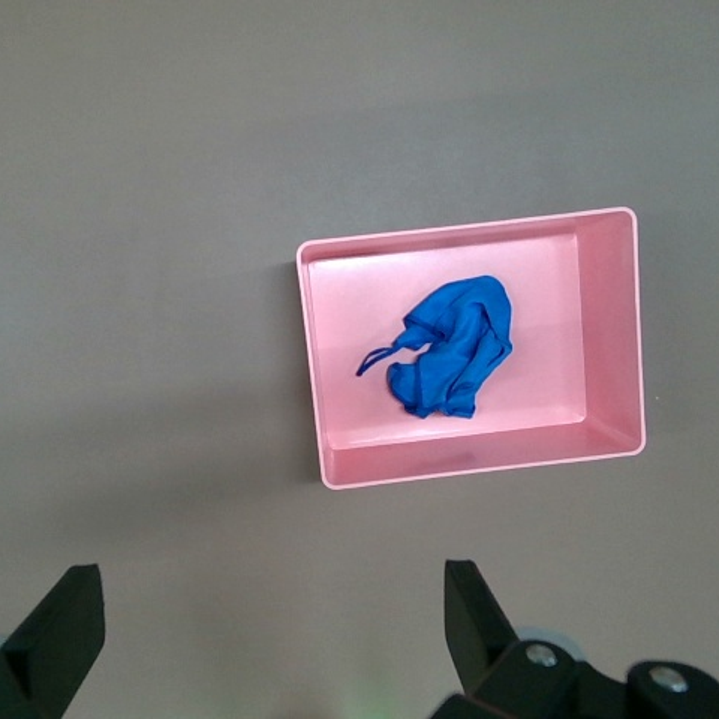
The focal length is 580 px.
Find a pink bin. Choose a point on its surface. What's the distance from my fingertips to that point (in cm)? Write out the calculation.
Where the fingertips would meet: at (274, 572), depth ≈ 16.4 cm
Pink bin: at (563, 400), depth ≈ 67.5 cm
Forward = object depth - fingertip depth = 67.5 - 16.4 = 51.1 cm
Right of the fingertips ≈ 30.5 cm
Down from the fingertips ≈ -1.4 cm
Total distance = sqrt(forward^2 + right^2 + down^2) = sqrt(51.1^2 + 30.5^2 + (-1.4)^2) = 59.5 cm
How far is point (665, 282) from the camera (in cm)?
65.2
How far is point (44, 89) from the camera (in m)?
0.619
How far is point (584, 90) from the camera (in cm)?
62.2
